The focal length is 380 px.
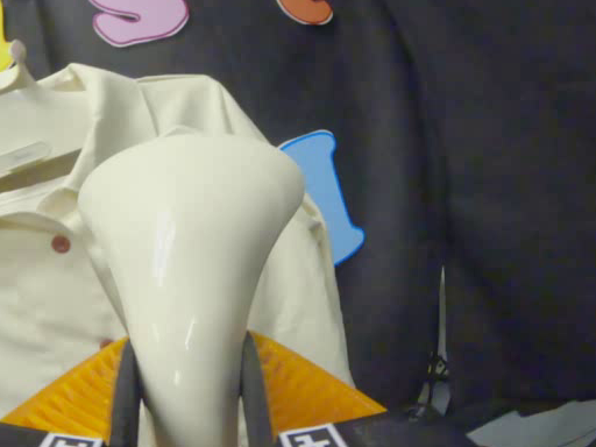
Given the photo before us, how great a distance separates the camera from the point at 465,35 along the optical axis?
0.77 meters

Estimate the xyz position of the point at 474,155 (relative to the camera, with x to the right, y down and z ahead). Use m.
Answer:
(0.445, -0.170, 0.858)

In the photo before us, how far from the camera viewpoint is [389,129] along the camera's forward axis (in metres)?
0.80

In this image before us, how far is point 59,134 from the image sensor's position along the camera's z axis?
237 millimetres

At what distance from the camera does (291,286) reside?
0.32 meters

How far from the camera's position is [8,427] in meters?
0.06

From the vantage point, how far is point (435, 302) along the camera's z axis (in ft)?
2.99

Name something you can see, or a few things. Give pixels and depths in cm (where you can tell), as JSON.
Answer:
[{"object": "small reddish button", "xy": [61, 243], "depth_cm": 22.4}, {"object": "cream garment steamer", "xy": [185, 260], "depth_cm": 12.4}, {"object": "pale hanger", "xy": [12, 94]}]

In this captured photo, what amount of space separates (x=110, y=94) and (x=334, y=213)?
53.3 centimetres

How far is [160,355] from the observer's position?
0.377ft

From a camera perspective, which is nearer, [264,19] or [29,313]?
[29,313]

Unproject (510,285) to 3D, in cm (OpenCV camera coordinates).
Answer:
(57.0, 19.8, 87.8)

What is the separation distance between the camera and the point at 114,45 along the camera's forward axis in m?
0.54

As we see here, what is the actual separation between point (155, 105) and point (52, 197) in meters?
0.13

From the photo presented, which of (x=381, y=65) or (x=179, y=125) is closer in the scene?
(x=179, y=125)

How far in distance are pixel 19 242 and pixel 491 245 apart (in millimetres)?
959

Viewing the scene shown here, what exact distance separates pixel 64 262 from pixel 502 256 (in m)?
0.94

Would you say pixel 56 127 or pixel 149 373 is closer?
pixel 149 373
